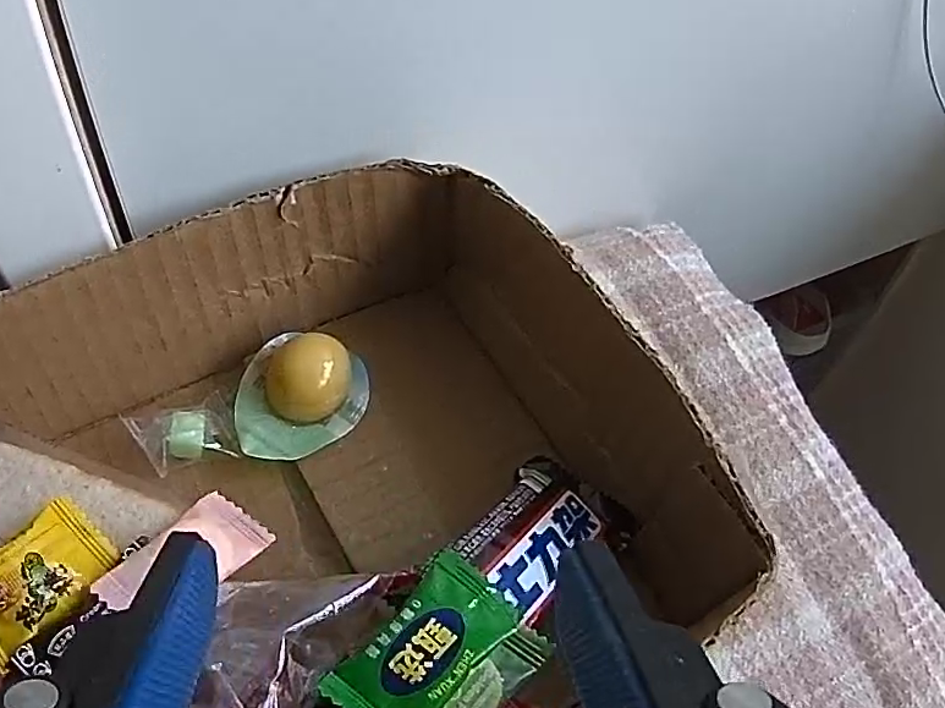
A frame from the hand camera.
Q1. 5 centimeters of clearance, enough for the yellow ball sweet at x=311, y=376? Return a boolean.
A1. true

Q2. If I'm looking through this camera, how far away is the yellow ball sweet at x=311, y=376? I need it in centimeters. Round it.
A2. 23 centimeters

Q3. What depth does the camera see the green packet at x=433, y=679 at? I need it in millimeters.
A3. 156 millimeters

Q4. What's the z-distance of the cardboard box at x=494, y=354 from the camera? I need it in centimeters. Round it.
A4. 26 centimeters

